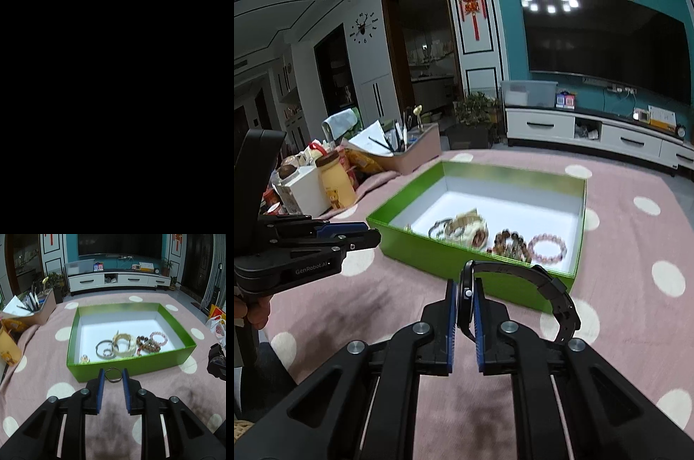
| nearer the camera, the spot at pixel (313, 136) or the spot at pixel (317, 335) | spot at pixel (317, 335) |
| the spot at pixel (312, 345) camera range (cm) | 20.9 |
| direct distance the box @ (433, 254)–the black wristwatch @ (560, 301) (cm) | 16.3 |
| the box @ (433, 254) vs the black wristwatch @ (560, 301) depth delta (cm) | 13.1 |
| the spot at pixel (588, 127) vs the spot at pixel (499, 226) farther | spot at pixel (588, 127) |
| distant one of the spot at pixel (383, 309), the spot at pixel (553, 286) | spot at pixel (383, 309) |
